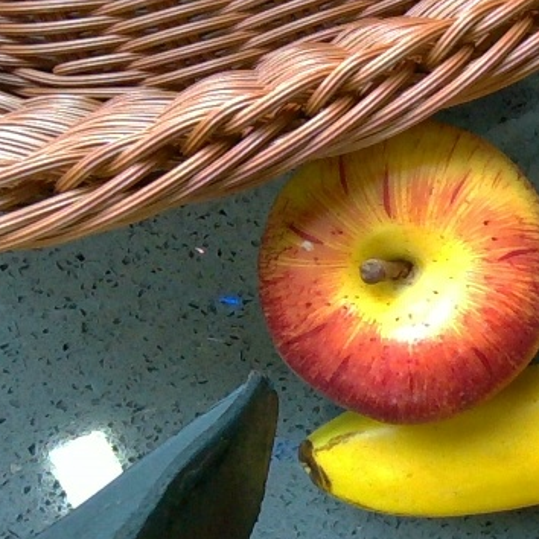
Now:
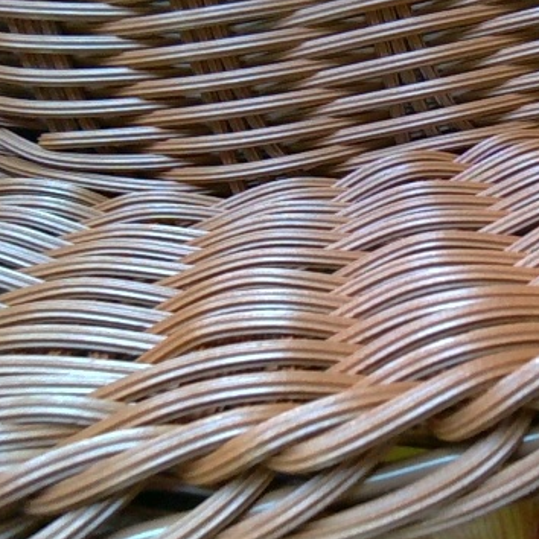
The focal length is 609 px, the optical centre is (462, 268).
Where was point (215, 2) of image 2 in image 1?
out of view
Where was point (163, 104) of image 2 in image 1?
[133, 36]
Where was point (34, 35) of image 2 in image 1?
[43, 0]
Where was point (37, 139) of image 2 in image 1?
[52, 71]
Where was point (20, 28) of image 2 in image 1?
out of view
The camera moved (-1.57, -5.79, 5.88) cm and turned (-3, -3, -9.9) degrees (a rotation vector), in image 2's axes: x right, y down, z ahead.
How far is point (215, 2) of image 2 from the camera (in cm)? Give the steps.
Match in image 1: out of view, so can't triangulate
Depth by eye ~ 10.5 cm
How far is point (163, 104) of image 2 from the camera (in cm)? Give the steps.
Match in image 1: (133, 36)
Lens distortion: small
With the camera's turn undone = (133, 36) rotated by (3, 3, 9.9) degrees = (213, -46)
Shift in y = -46 - 104 = -150 px
Pixels from centre = -46 - 268 = -314 px
Depth = (focal length * move down - pixels from centre * move ahead) / shift = (609 * (-5.79) - (-314) * 5.88) / (-150) = (-3526.11 - (-1846.32)) / (-150) = -1679.79 / (-150) = 11.2 cm
